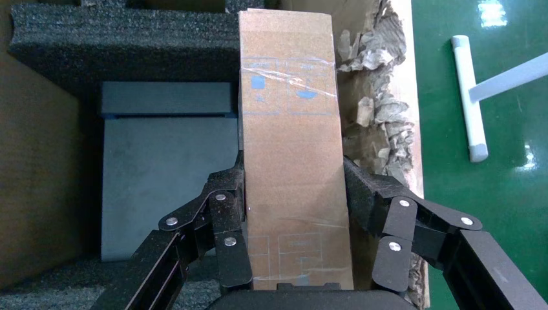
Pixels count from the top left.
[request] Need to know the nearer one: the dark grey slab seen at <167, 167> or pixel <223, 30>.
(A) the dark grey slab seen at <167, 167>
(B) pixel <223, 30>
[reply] (B) pixel <223, 30>
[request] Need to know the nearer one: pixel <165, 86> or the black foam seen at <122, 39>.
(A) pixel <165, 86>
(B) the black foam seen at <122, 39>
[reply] (B) the black foam seen at <122, 39>
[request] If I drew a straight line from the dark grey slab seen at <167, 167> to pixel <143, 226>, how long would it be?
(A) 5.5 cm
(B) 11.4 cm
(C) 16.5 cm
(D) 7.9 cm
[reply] (D) 7.9 cm
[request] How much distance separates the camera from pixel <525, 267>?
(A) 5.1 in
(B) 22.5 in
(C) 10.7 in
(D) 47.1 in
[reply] (D) 47.1 in
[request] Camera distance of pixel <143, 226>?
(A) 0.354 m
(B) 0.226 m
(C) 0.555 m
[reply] (A) 0.354 m
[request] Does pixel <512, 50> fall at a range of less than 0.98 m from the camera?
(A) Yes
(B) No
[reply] (B) No
